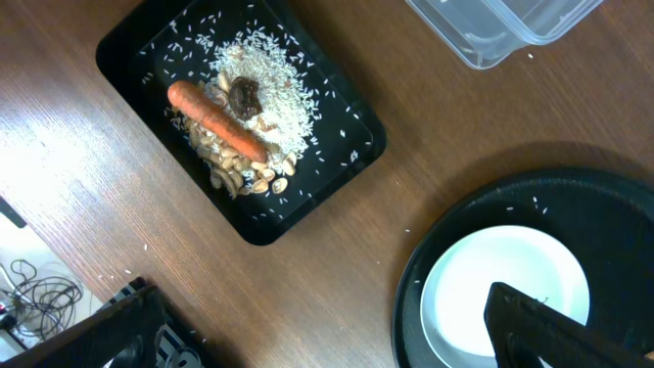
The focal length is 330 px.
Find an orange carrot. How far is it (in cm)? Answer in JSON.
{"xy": [187, 98], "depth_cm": 33.8}
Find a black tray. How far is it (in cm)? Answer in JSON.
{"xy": [128, 57], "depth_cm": 36.4}
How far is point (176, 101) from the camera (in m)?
0.340
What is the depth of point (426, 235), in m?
0.370
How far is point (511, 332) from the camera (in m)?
0.083
